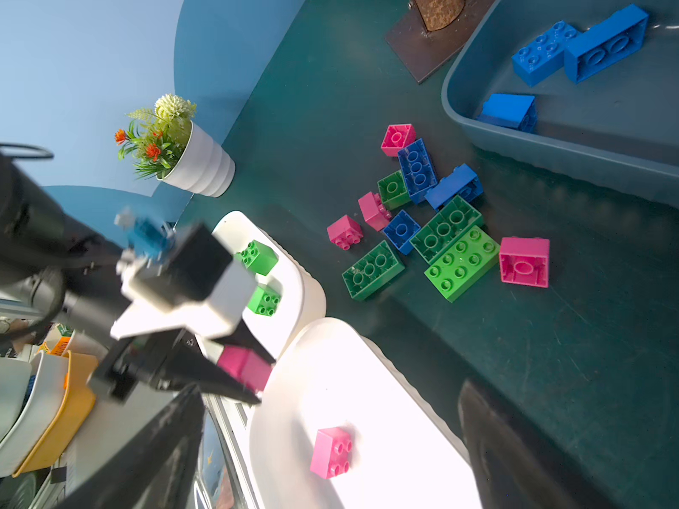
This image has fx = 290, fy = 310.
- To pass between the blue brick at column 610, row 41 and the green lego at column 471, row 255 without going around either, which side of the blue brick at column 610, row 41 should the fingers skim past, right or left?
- left
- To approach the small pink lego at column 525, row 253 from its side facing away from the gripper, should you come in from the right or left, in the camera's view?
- right
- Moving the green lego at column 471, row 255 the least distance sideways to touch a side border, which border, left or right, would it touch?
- right
